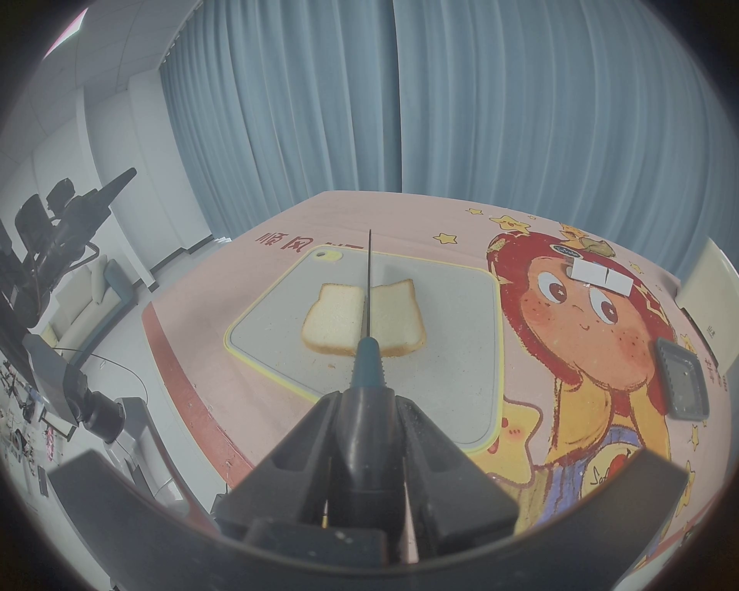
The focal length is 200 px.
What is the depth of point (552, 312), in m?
0.17
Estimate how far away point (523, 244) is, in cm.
26.9
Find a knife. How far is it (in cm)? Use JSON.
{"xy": [368, 293], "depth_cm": 20.3}
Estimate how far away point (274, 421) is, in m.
0.12
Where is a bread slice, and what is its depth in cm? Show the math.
Pixel: (339, 319)
Endpoints: (306, 315), (362, 322)
Apparent span = √((362 - 306)² + (322 - 315)²) = 56 px
Real span ≈ 5.1 cm
Distance = focal length · real span / apparent span = 200 · 5.1 / 56 = 18.2 cm
